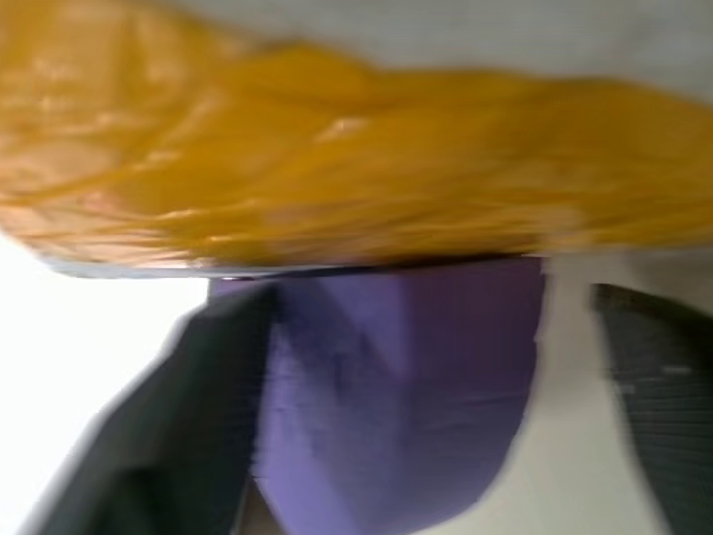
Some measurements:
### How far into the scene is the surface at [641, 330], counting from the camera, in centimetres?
8.0 cm

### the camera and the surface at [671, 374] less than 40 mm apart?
No

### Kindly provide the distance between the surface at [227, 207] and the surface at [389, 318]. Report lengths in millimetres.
29 mm

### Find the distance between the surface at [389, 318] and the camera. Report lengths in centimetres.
8.0 cm

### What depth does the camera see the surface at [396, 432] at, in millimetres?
82 mm

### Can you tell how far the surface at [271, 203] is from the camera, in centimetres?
6.2 cm

